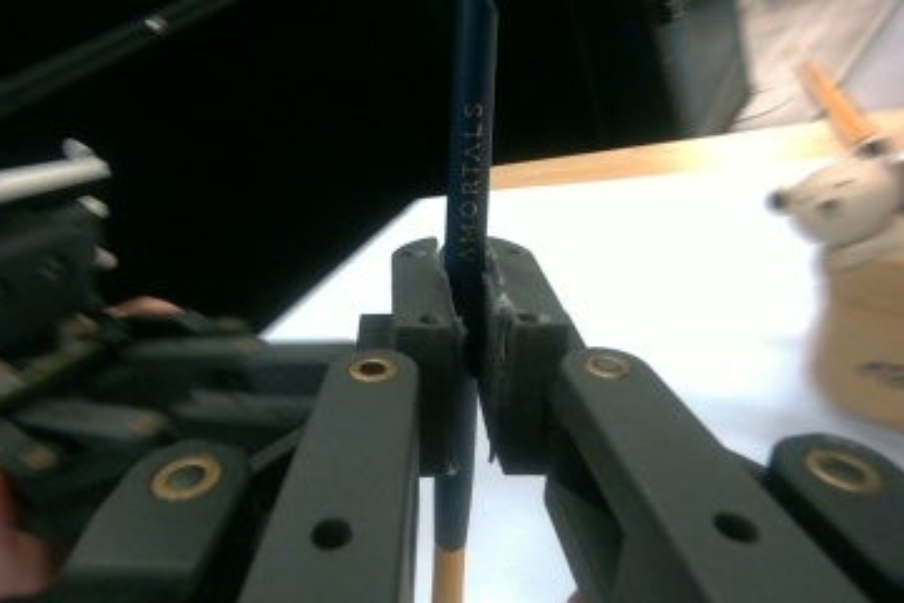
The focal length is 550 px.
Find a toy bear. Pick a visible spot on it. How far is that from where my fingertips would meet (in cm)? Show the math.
Where the fingertips would meet: at (461, 333), depth ≈ 11.2 cm
Toy bear: at (850, 207), depth ≈ 15.6 cm
Forward = object depth − fingertip depth = 15.6 − 11.2 = 4.4 cm
Right of the fingertips ≈ 11.5 cm
Down from the fingertips ≈ -3.4 cm
Distance = √(forward² + right² + down²) = √(4.4² + 11.5² + (-3.4)²) = 12.8 cm
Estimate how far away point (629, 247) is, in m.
0.366
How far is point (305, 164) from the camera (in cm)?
125.0
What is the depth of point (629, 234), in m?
0.377
